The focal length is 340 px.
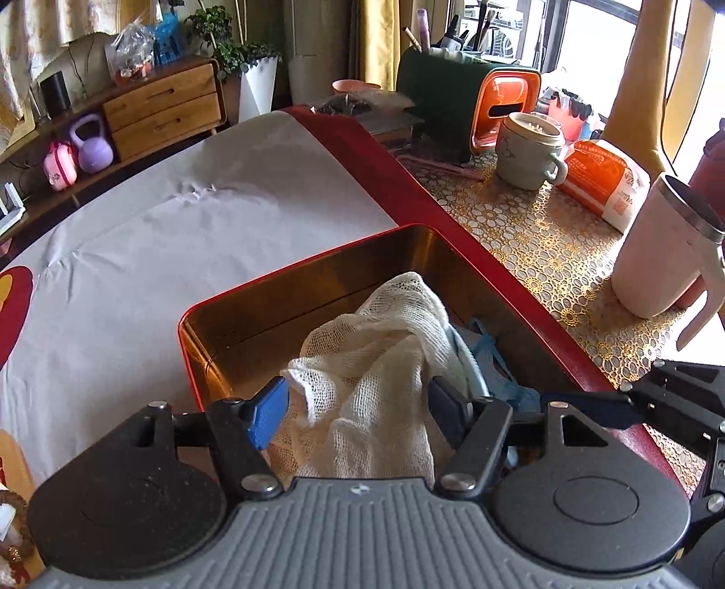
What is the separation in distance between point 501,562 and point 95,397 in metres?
0.288

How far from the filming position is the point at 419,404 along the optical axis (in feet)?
0.505

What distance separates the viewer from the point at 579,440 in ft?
0.233

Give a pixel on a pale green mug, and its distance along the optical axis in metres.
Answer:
[528, 152], 0.344 metres

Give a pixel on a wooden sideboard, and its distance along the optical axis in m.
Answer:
[163,109], 1.089 m

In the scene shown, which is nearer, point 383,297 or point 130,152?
point 383,297

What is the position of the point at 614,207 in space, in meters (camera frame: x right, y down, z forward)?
(0.339, -0.125, 0.343)

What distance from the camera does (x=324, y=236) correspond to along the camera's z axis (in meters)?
0.317

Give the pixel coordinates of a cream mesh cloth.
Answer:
[376, 363]

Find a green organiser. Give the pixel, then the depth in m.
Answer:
(435,91), 0.365 m

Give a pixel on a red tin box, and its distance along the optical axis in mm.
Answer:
(297, 268), 206 mm

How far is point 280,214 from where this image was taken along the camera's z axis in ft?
1.107

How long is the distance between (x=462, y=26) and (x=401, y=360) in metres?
1.830

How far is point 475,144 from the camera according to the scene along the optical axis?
0.391 meters

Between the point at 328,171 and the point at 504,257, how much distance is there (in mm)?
201

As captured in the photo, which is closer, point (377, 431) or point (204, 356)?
point (377, 431)

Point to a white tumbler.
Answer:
(657, 254)

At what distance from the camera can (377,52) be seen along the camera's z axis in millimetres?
1193

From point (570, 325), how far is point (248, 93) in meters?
1.578

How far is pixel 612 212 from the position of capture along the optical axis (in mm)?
347

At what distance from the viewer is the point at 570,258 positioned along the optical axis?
12.42 inches

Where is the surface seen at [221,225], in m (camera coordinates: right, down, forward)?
(-0.142, -0.079, 0.327)

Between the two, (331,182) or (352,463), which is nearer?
(352,463)
